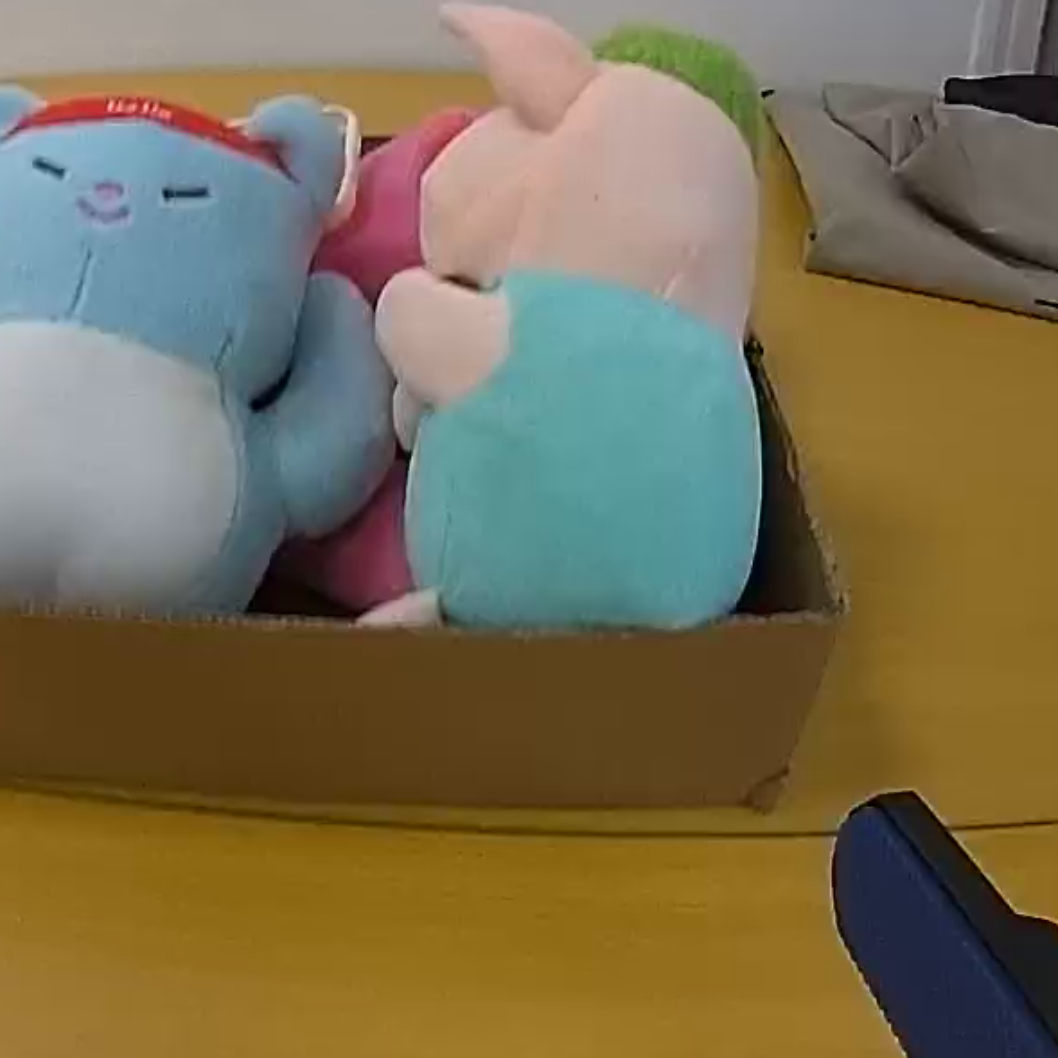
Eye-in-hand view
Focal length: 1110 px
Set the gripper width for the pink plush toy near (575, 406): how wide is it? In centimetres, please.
around 9.7 centimetres
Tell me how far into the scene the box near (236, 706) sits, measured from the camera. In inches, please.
around 10.9 inches
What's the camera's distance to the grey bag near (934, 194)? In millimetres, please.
around 595 millimetres
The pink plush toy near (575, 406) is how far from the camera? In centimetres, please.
around 25.2 centimetres
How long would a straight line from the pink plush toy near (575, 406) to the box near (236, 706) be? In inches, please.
around 4.5 inches
